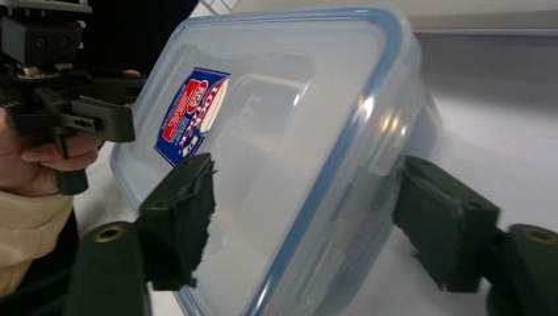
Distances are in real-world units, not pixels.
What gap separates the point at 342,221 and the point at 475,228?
38 mm

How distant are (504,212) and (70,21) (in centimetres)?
32.2

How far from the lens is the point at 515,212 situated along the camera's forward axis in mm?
109

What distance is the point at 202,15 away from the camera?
43.4 centimetres

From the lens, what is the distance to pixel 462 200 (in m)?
0.063

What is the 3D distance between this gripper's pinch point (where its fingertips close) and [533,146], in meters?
0.094

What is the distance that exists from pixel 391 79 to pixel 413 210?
39 millimetres

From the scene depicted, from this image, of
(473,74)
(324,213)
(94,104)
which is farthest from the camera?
(94,104)

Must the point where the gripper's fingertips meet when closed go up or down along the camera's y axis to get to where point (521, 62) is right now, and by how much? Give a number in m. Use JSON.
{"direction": "up", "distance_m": 0.050}

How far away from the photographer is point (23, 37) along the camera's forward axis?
20.9 cm

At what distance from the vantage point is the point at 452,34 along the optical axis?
15.6cm

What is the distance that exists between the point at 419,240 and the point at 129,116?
17.7 centimetres

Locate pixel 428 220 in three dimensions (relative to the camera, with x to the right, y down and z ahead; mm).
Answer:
(39, 16, 73)

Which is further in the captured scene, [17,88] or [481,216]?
[17,88]

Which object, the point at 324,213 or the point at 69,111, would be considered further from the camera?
the point at 69,111

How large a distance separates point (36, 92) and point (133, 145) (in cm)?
7.7

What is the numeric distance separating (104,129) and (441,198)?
0.191 metres

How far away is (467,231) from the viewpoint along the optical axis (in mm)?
62

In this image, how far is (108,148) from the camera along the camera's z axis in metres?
0.444

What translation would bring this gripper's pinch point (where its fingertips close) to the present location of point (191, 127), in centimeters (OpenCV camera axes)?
(-5.9, -2.4, 5.2)

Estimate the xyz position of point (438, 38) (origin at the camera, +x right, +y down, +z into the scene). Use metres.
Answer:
(0.091, -0.067, 0.160)

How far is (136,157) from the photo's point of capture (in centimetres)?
19.4

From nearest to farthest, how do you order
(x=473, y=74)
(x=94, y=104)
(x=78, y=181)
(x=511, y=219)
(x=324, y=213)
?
1. (x=324, y=213)
2. (x=511, y=219)
3. (x=473, y=74)
4. (x=94, y=104)
5. (x=78, y=181)

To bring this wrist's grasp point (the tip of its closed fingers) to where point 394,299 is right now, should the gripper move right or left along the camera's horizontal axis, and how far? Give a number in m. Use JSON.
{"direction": "right", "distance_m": 0.041}

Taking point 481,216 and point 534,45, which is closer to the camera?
point 481,216

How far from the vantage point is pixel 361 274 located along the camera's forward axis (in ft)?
0.428

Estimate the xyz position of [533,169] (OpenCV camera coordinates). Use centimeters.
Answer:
(10.0, 0.5, 11.1)
